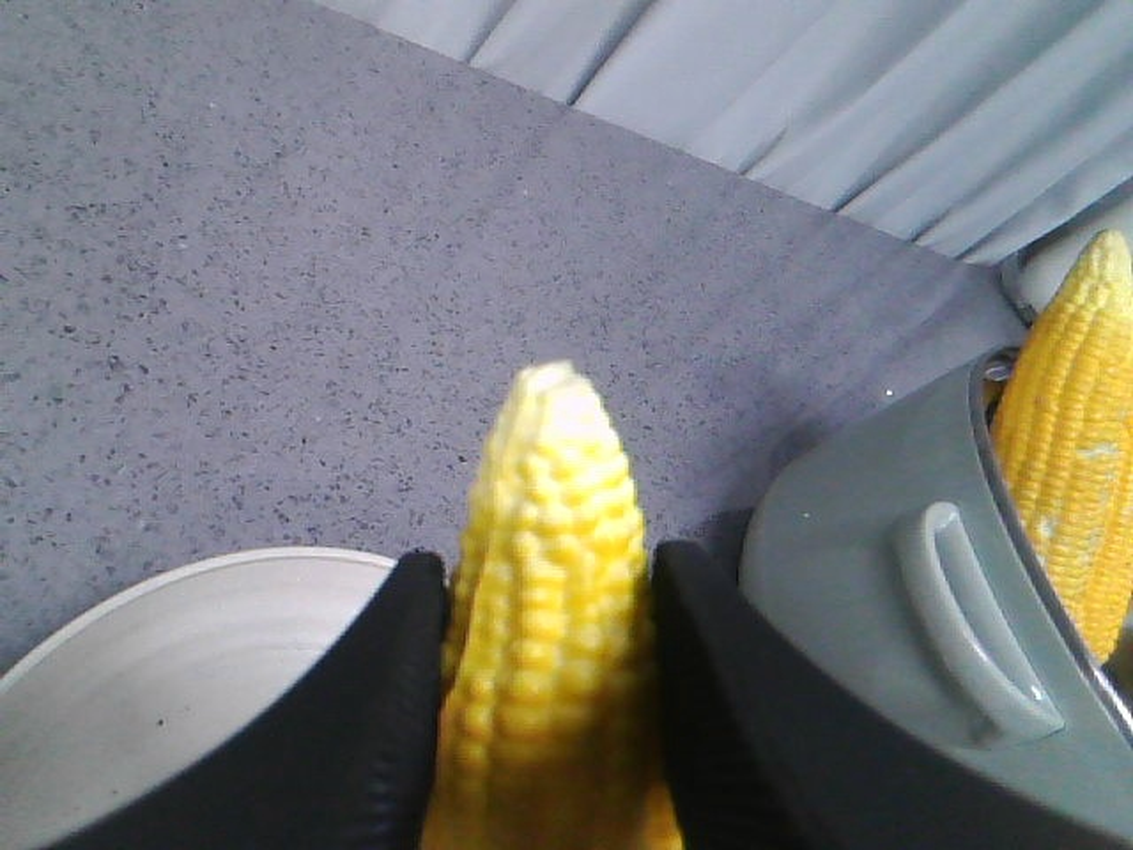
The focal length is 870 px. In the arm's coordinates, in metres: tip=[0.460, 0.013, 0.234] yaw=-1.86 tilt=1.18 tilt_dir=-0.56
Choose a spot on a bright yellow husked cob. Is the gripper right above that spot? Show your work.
Bright yellow husked cob: pixel (549, 753)
Where the gripper would land: (546, 605)
Error right in the picture ≈ -0.004 m
Error up in the picture ≈ -0.022 m
Picture right, in the arm's axes = (cos(yaw), sin(yaw)) = (cos(-1.86), sin(-1.86)) = (-0.285, -0.958)
Picture up, in the arm's axes = (-sin(yaw), cos(yaw)) = (0.958, -0.285)
Move = error right * picture right + error up * picture up = -0.004 * (-0.285, -0.958) + (-0.022) * (0.958, -0.285) = (-0.020, 0.010) m
Target = tip + move = (0.460, 0.013) + (-0.020, 0.010) = (0.440, 0.023) m
Distance to move = sqrt((-0.020)^2 + 0.010^2) = 0.022 m
Lined up (within 0.02 m)? 0.022 >= 0.02, so no
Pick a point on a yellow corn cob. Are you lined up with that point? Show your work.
Yellow corn cob: pixel (1059, 429)
Where the gripper would land: (546, 605)
Error right in the picture ≈ 0.247 m
Error up in the picture ≈ 0.151 m
Picture right, in the arm's axes = (cos(yaw), sin(yaw)) = (cos(-1.86), sin(-1.86)) = (-0.285, -0.958)
Picture up, in the arm's axes = (-sin(yaw), cos(yaw)) = (0.958, -0.285)
Move = error right * picture right + error up * picture up = 0.247 * (-0.285, -0.958) + 0.151 * (0.958, -0.285) = (0.074, -0.280) m
Target = tip + move = (0.460, 0.013) + (0.074, -0.280) = (0.534, -0.267) m
Distance to move = sqrt(0.074^2 + (-0.280)^2) = 0.290 m
Lined up (within 0.02 m)? 0.290 >= 0.02, so no
